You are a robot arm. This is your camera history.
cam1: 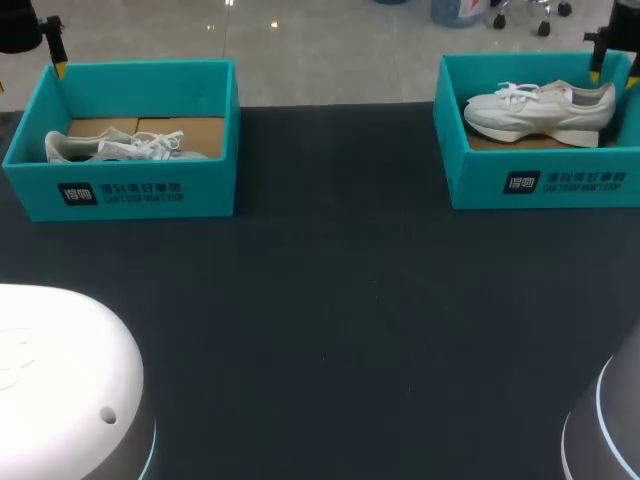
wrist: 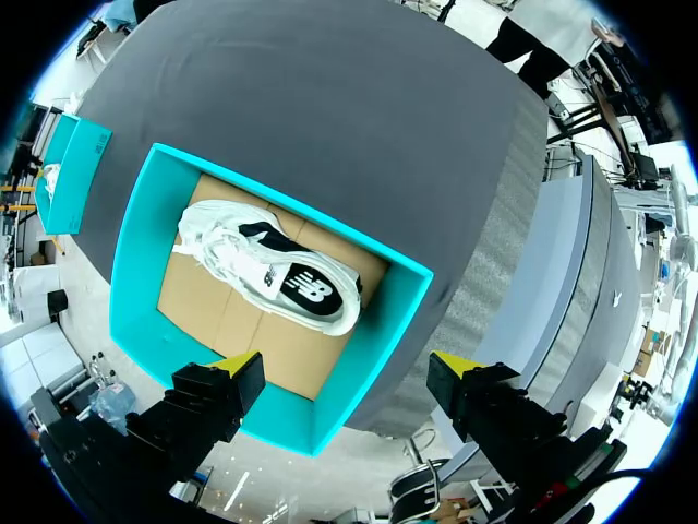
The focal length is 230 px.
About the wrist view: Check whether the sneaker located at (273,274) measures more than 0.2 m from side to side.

no

